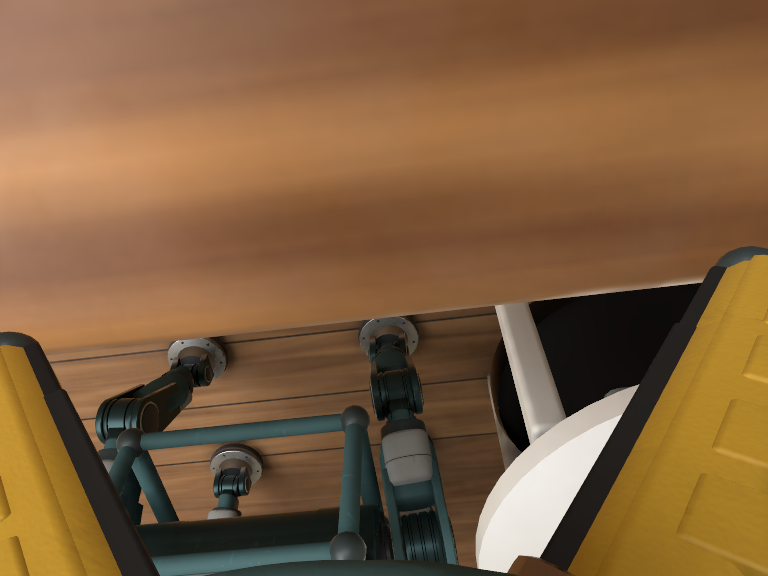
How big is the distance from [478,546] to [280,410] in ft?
1.919

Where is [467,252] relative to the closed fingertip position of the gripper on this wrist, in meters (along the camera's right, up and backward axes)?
(0.021, 0.022, -0.034)

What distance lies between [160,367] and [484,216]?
1056mm

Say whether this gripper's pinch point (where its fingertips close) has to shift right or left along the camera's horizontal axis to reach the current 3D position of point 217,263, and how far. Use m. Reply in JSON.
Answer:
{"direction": "left", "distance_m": 0.037}

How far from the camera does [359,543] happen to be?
1.965 feet

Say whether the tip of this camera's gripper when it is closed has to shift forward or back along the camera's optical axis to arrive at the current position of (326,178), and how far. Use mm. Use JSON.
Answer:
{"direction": "forward", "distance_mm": 24}

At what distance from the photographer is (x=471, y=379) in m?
1.125

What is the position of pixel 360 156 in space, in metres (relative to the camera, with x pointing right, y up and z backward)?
(-0.005, 0.028, -0.139)

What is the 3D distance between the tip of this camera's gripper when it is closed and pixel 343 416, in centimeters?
64.0

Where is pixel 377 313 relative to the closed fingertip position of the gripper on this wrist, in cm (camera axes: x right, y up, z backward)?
(0.0, 0.7, -4.9)

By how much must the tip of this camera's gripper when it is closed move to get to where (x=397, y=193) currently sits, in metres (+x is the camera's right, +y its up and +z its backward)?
(0.005, 0.034, -0.026)

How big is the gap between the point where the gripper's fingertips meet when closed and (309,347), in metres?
0.983

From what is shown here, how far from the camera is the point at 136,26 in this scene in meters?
0.126

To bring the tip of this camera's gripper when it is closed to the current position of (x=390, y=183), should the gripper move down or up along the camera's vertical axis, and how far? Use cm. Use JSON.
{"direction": "up", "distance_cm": 3.6}

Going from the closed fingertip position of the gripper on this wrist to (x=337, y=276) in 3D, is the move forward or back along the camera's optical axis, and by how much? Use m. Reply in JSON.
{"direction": "forward", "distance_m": 0.037}

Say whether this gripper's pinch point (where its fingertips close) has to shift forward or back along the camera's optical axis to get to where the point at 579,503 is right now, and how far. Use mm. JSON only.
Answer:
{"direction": "back", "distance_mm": 48}

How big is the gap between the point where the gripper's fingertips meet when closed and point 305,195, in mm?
46

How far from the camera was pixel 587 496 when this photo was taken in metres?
0.070

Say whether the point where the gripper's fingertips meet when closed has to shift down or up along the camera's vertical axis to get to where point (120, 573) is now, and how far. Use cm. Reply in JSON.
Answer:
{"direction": "down", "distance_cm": 1.7}

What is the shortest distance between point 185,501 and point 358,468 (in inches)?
29.21
